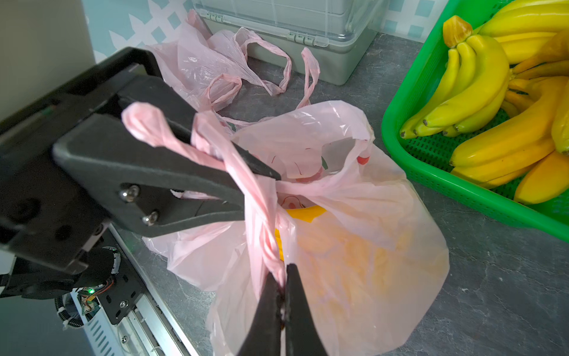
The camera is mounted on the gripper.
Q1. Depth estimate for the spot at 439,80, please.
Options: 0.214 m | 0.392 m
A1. 0.392 m

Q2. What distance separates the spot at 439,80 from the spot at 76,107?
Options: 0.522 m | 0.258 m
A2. 0.522 m

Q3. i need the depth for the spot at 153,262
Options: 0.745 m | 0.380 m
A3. 0.380 m

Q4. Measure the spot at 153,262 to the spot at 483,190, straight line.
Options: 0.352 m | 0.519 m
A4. 0.519 m

